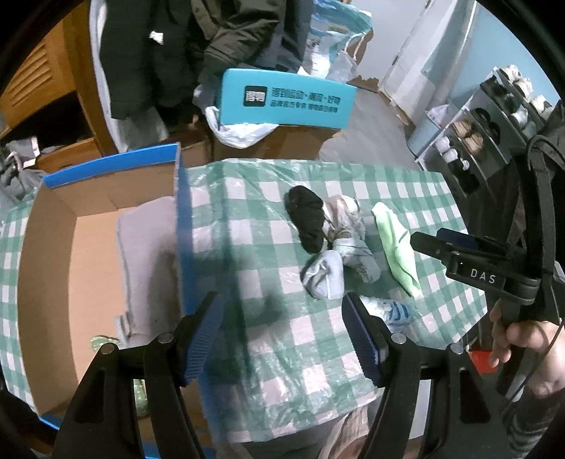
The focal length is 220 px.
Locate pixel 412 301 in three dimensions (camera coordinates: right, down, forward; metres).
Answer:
(0.233, 0.113, 0.321)

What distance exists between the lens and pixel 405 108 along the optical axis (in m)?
1.323

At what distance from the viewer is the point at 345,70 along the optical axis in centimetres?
43.7

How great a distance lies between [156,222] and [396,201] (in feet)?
1.414

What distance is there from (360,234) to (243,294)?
0.188 metres

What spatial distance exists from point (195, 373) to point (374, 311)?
0.253 meters

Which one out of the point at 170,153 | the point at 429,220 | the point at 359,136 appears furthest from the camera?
the point at 359,136

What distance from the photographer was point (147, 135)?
1.907 feet

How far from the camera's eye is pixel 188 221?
24.2cm

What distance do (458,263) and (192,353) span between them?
169 millimetres

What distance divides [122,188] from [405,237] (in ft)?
1.542

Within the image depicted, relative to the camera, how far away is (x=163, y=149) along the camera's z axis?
19.4 centimetres

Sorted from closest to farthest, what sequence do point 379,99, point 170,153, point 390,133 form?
point 170,153 < point 390,133 < point 379,99

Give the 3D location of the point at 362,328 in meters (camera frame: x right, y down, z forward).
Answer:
(0.035, 0.038, 0.082)

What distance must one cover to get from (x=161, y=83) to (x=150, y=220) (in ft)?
1.205

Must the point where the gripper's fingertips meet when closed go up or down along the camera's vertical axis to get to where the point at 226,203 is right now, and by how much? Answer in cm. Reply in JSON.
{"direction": "up", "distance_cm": 8.2}

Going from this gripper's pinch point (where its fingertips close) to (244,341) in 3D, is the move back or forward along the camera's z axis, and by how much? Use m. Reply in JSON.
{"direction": "forward", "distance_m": 0.099}

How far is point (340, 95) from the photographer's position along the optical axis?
0.454 meters

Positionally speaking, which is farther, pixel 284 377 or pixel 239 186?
pixel 239 186

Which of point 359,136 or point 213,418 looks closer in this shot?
point 213,418

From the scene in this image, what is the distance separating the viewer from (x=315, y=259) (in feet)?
1.017

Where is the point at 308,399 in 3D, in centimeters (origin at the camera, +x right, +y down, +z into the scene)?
(3.5, 20.3, 21.5)

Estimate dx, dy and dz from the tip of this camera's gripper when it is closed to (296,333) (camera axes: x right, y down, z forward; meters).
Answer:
(0.019, 0.087, 0.125)

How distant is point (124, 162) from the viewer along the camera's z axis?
0.620 feet

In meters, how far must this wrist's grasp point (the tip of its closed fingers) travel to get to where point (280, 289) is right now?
0.146

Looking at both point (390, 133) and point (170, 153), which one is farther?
point (390, 133)

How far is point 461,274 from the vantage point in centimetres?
11.2
